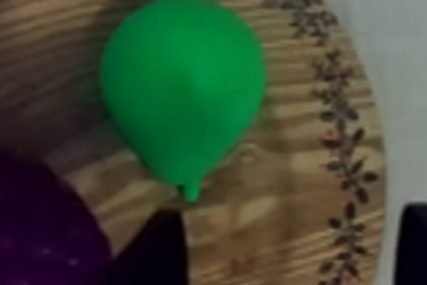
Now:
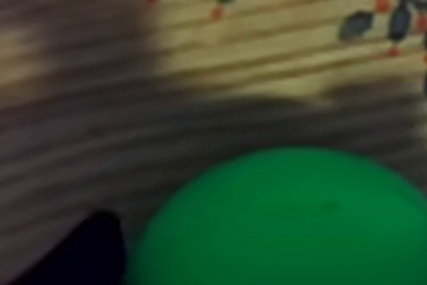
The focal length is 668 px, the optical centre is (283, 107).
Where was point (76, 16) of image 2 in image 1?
out of view
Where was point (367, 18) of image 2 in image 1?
out of view
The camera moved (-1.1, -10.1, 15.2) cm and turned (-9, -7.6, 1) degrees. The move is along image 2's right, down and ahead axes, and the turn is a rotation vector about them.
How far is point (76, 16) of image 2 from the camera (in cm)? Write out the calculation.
Same point in image 1: out of view, so can't triangulate
Depth by eye ~ 13.8 cm
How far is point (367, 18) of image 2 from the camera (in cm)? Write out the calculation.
Same point in image 1: out of view, so can't triangulate
Depth by eye ~ 15.0 cm
